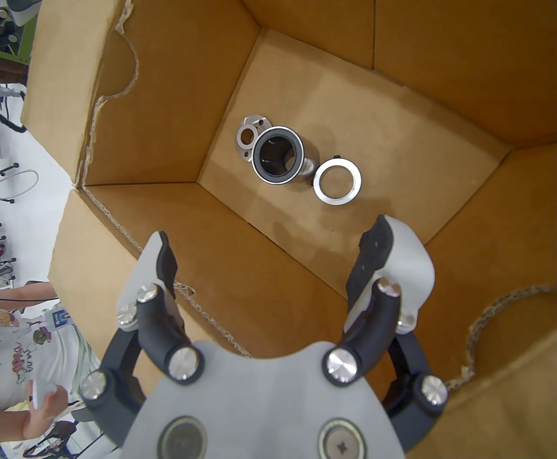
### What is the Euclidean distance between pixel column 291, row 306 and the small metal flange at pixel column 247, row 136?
203 mm

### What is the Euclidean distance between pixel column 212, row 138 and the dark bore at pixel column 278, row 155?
122 mm

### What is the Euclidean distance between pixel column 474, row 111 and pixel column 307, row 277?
226 mm

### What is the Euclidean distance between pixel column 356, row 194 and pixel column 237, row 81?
207 mm

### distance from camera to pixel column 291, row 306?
195 mm

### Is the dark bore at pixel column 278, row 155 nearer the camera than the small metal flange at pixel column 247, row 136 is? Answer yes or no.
yes

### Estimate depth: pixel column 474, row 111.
153 mm

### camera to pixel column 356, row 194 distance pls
219 mm

